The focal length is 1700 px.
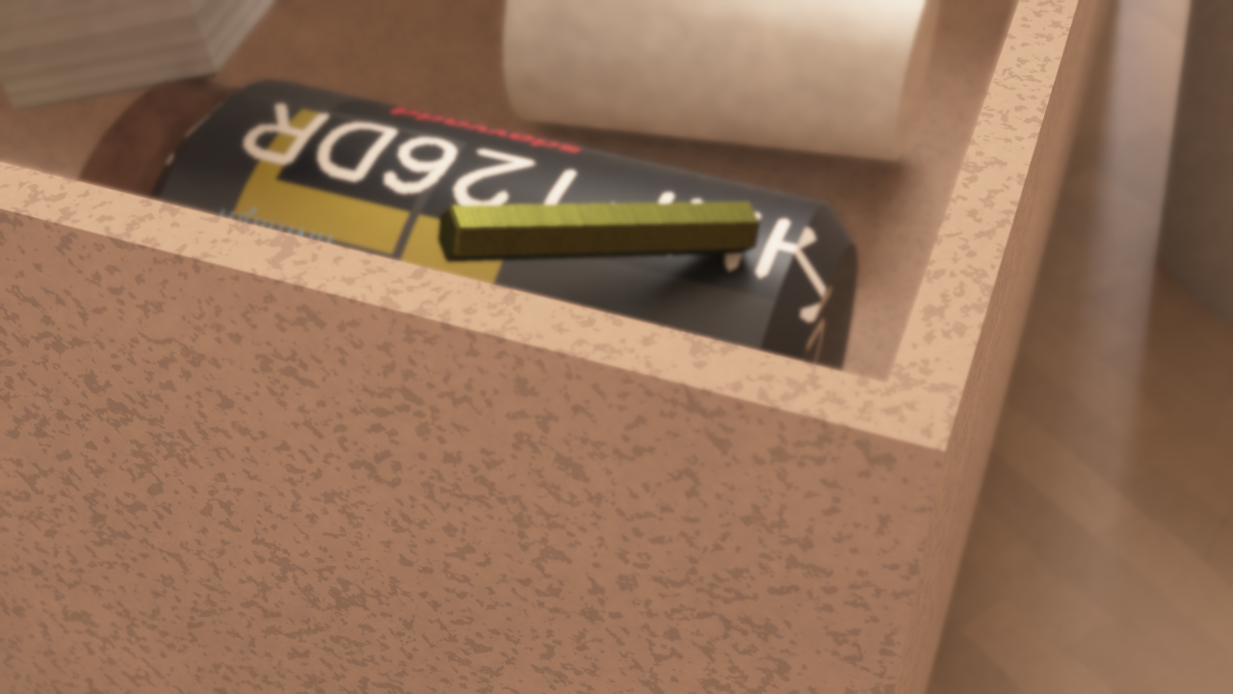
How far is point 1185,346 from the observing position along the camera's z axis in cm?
39.2

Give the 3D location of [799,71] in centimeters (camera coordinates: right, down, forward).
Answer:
(4.2, -6.4, 39.2)

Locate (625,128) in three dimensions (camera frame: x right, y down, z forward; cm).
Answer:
(0.2, -5.4, 42.3)

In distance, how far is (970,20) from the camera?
0.485m

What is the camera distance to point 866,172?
0.432 m

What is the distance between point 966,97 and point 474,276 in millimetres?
218

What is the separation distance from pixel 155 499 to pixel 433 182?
132 millimetres

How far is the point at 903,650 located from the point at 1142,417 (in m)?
0.246

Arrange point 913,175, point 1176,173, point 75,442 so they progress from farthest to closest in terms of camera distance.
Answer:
point 913,175 → point 1176,173 → point 75,442

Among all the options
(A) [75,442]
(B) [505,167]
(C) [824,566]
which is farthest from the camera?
(B) [505,167]

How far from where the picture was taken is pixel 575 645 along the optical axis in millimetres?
162

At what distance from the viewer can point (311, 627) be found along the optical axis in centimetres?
17.5

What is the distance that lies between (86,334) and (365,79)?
0.311 metres

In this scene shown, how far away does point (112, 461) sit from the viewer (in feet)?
0.551

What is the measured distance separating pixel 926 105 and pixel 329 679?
0.312m

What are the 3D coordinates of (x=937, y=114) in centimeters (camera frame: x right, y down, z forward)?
(8.5, -6.2, 45.1)

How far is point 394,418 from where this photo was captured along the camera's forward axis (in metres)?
0.149

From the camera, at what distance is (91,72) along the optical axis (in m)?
0.325

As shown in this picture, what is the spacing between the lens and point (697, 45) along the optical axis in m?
0.395

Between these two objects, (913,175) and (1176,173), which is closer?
(1176,173)

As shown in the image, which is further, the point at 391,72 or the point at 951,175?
the point at 391,72

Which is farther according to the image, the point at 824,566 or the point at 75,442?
the point at 75,442
